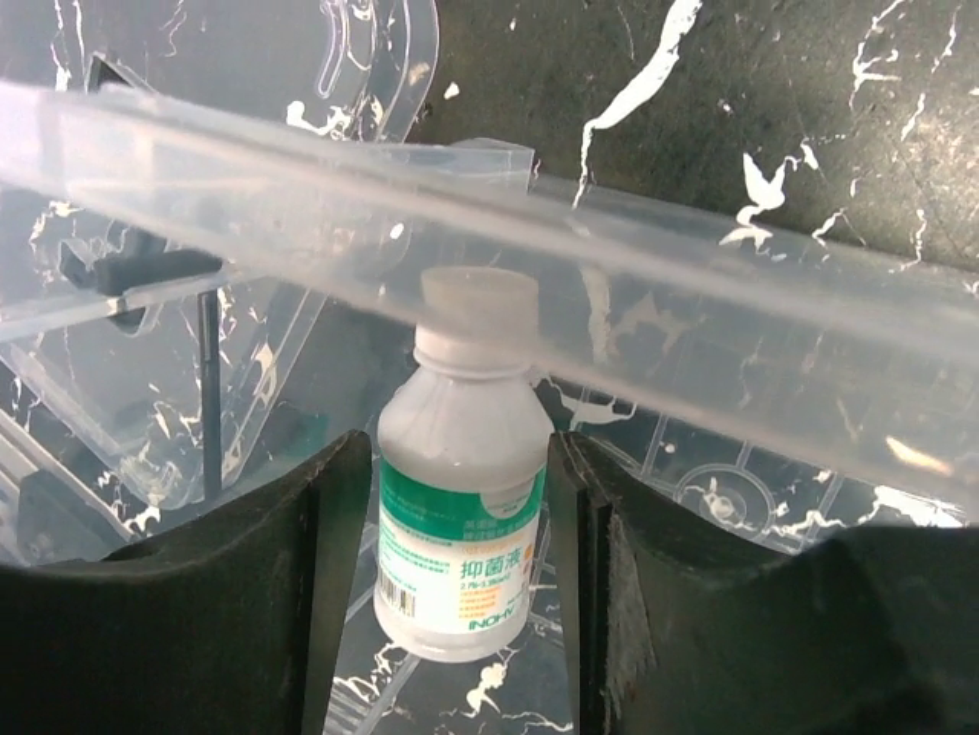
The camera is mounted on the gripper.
Prompt: How far off is the bottle at pixel (x=464, y=432) from the hand's fingertips?
Response: 13mm

